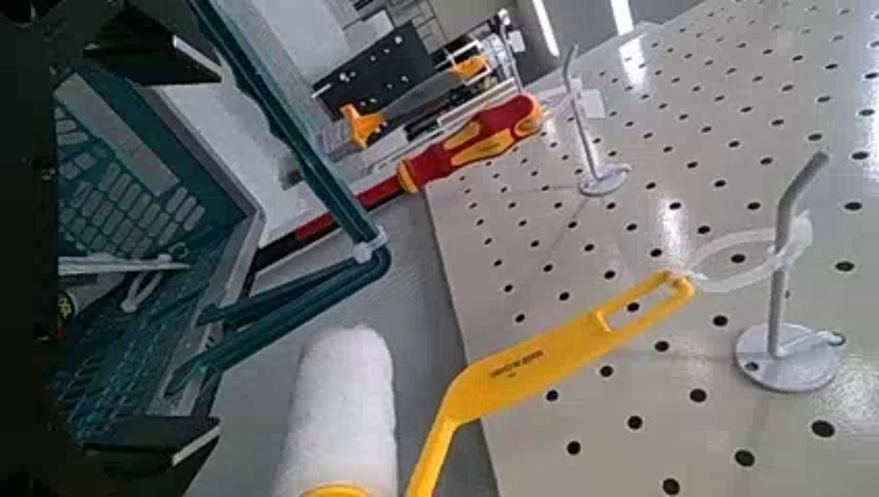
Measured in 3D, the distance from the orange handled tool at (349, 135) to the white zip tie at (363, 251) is 10.6 inches.
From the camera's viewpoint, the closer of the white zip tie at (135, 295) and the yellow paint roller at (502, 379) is the yellow paint roller.
